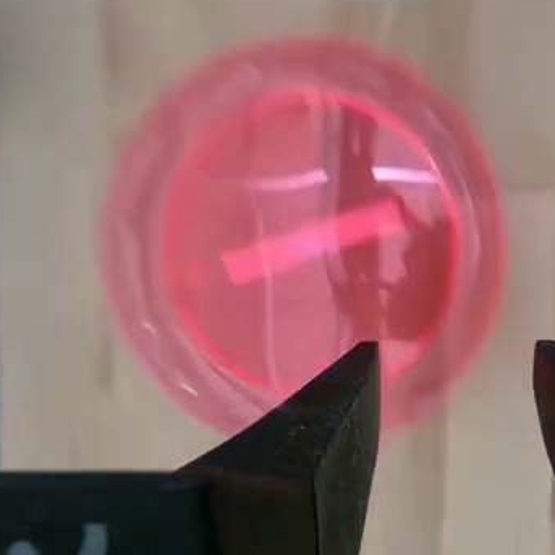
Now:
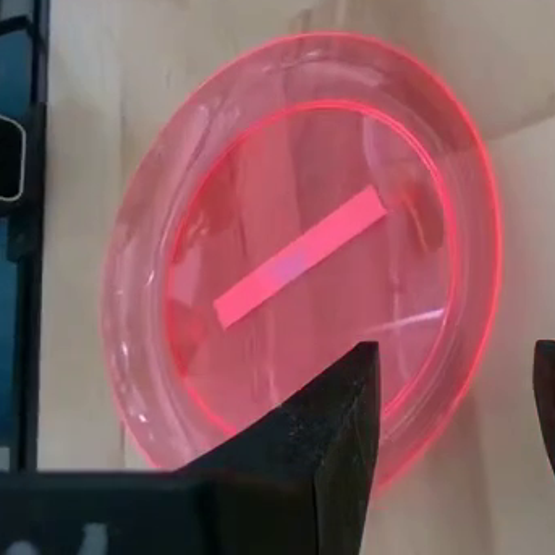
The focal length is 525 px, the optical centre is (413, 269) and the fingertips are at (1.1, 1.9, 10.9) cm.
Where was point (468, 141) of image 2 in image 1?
[487, 190]
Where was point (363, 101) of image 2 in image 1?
[397, 123]
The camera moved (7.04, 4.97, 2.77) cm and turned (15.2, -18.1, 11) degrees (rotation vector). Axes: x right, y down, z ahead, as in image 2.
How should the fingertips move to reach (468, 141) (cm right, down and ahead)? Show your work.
In image 1: (487, 190)
Lens distortion: small
Without the rotation = (487, 190) rotated by (-15.2, 18.1, -11) degrees = (664, 299)
Parallax in x = 664 - 468 = 196 px
Pixels from centre = 664 - 413 = 251 px
Depth = (focal length · move right - pixels from centre · move ahead) / parallax = (525 · 7.04 - 251 · 2.77) / 196 = (3696 - 695.27) / 196 = 3000.73 / 196 = 15.3 cm
Right of the camera = (x - centre x) · depth / focal length = (468 - 413) · 15.3 / 525 = 1.6 cm
Down from the camera = (y - centre y) · depth / focal length = (141 - 269) · 15.3 / 525 = -3.7 cm
From the fingertips = (right, down, depth) - fingertips = (1.6, -3.7, 15.3) - (1.1, 1.9, 10.9) = (0.5, -5.6, 4.4) cm
Is that point where the fingertips would close? no
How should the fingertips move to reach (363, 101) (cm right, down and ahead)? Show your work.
In image 1: (397, 123)
Lens distortion: small
Without the rotation = (397, 123) rotated by (-15.2, 18.1, -11) degrees = (550, 253)
Parallax in x = 550 - 363 = 187 px
Pixels from centre = 550 - 413 = 137 px
Depth = (focal length · move right - pixels from centre · move ahead) / parallax = (525 · 7.04 - 137 · 2.77) / 187 = (3696 - 379.49) / 187 = 3316.51 / 187 = 17.7 cm
Right of the camera = (x - centre x) · depth / focal length = (363 - 413) · 17.7 / 525 = -1.7 cm
Down from the camera = (y - centre y) · depth / focal length = (101 - 269) · 17.7 / 525 = -5.7 cm
From the fingertips = (right, down, depth) - fingertips = (-1.7, -5.7, 17.7) - (1.1, 1.9, 10.9) = (-2.8, -7.6, 6.8) cm
Is that point where the fingertips would close? no
